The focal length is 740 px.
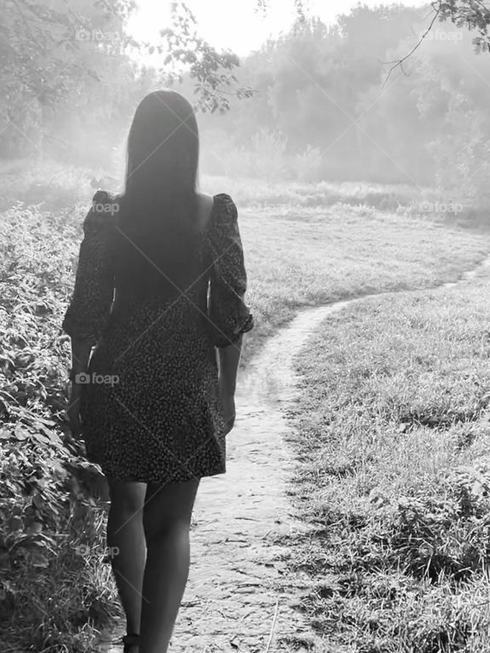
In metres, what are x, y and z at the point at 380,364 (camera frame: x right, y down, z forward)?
(1.50, 0.42, 8.12)

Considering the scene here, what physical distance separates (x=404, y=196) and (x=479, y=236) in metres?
10.8

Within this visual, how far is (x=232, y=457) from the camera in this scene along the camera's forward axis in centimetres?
588

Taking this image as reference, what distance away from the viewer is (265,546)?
437 centimetres

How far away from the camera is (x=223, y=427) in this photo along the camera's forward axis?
2963 millimetres

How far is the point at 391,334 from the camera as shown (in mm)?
9700

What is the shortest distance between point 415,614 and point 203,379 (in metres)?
1.60

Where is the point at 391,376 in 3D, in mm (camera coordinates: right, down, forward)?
(1524, 518, 7640)

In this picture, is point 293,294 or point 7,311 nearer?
point 7,311

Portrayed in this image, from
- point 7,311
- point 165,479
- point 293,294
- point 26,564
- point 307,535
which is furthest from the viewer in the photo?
point 293,294

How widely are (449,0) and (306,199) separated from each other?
85.6 feet

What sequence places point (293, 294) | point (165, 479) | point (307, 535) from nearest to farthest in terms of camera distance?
point (165, 479), point (307, 535), point (293, 294)

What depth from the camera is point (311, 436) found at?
20.6 ft

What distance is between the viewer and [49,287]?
7.52 metres

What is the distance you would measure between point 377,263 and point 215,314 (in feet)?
50.4

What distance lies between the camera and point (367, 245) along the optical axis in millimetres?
21114

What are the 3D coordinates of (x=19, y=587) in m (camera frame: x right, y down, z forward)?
(-1.01, 1.17, 3.32)

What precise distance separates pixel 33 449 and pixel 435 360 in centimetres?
530

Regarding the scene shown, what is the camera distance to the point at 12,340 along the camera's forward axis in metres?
5.44

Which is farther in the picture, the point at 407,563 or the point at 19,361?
the point at 19,361

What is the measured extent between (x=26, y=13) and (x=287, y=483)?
680 inches

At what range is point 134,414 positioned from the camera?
284 cm
